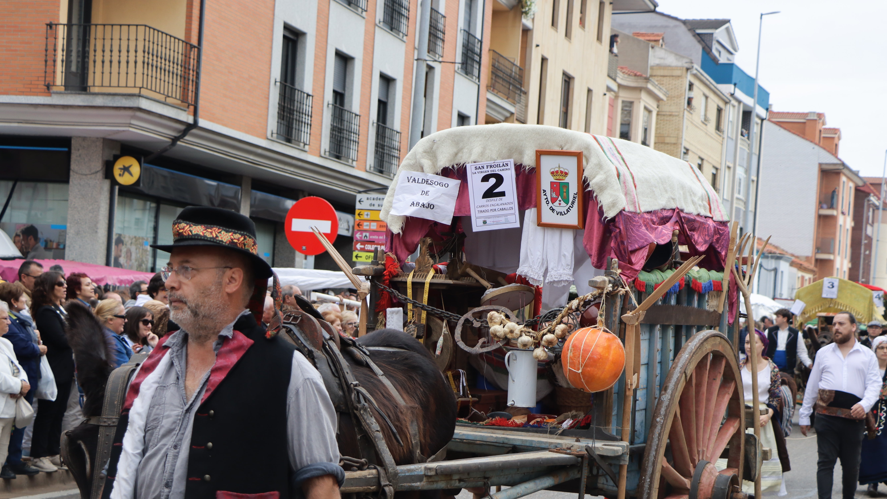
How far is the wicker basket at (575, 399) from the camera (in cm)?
536.7
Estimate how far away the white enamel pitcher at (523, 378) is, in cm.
505.1
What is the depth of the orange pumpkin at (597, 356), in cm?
435.2
